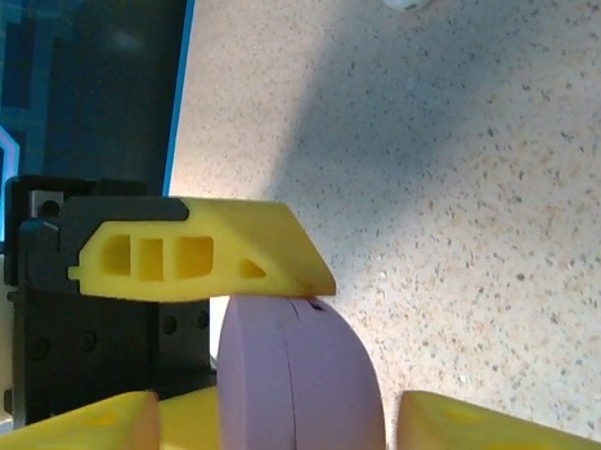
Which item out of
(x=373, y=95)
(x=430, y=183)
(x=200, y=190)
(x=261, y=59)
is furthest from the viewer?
(x=200, y=190)

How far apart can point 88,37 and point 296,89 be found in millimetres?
410

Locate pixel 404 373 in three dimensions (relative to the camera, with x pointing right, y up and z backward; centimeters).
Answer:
(6.1, -8.7, -29.9)

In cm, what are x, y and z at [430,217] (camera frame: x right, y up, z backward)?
(7.4, 0.4, -29.2)

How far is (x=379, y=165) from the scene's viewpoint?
1.092 feet

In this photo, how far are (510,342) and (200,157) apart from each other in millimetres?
458

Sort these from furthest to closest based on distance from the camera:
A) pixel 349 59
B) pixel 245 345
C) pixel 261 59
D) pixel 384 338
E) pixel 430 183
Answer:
1. pixel 261 59
2. pixel 349 59
3. pixel 384 338
4. pixel 430 183
5. pixel 245 345

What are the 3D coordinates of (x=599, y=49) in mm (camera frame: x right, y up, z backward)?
(125, 74, -219)

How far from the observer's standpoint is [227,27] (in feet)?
1.881

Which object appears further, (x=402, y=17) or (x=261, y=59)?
(x=261, y=59)

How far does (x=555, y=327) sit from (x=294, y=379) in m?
0.178

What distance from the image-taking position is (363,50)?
0.355 metres

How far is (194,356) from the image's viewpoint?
0.172m

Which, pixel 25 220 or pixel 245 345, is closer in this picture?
pixel 245 345

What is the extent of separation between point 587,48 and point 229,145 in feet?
1.234

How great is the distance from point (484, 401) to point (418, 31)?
0.214m

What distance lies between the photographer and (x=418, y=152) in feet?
0.995

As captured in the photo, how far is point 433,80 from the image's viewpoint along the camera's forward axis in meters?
0.299

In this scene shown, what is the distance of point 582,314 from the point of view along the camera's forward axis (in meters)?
0.216

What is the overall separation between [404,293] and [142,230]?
0.213 m

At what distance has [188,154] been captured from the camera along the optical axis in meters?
0.657

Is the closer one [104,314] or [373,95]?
[104,314]

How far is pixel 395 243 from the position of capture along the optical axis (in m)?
0.314
